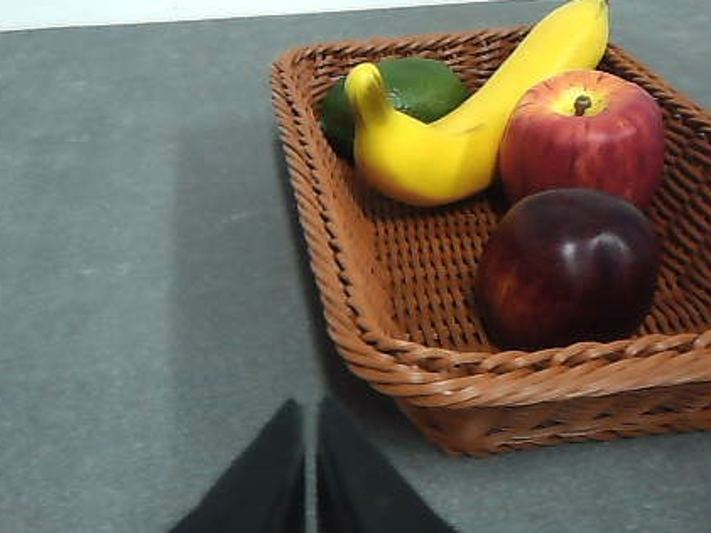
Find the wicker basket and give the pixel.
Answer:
[387, 336]

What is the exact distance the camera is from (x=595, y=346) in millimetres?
239

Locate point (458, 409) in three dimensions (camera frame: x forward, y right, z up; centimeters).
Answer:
(22.9, 3.0, -4.2)

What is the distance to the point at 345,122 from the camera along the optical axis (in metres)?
0.405

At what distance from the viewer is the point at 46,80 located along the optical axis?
0.564 m

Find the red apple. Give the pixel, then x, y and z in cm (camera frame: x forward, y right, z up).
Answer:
(581, 135), at (32.8, 9.5, 5.5)

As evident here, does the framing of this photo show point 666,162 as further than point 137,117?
No

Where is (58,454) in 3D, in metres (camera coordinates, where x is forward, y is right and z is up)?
(0.270, -0.105, -0.067)

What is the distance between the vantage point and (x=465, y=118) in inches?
14.74

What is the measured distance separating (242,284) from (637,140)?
18.4 centimetres

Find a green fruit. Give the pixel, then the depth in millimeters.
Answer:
(407,88), 395 millimeters

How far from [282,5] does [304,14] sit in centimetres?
2.2

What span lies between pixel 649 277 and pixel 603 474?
71 millimetres

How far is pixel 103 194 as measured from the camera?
16.58 inches

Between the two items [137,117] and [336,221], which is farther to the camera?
[137,117]

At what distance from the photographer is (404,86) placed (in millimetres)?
396

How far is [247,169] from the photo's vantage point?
44.6 cm

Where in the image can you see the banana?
[475, 112]

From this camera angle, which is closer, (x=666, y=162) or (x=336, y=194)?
(x=336, y=194)

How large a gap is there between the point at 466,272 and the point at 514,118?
0.074m

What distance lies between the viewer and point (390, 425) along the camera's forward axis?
0.284 meters
